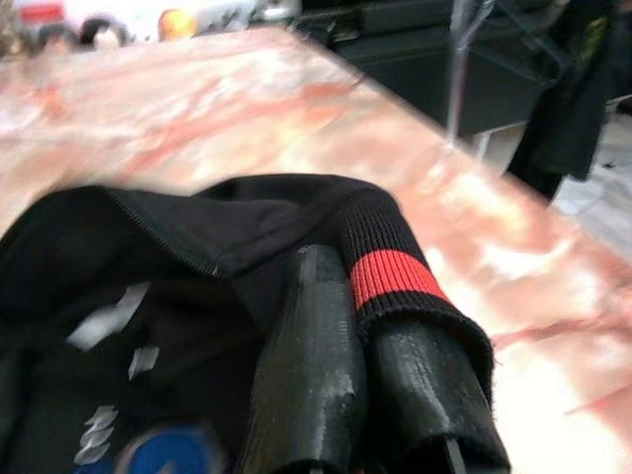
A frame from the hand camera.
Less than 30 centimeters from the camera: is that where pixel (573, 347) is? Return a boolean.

True

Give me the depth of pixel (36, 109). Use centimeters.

51.0 centimeters

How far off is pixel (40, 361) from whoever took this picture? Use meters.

0.166 meters

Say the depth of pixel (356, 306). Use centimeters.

6.7 centimeters

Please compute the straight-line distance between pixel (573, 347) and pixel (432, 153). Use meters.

0.196 meters

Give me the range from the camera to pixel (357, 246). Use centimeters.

8.5 centimeters

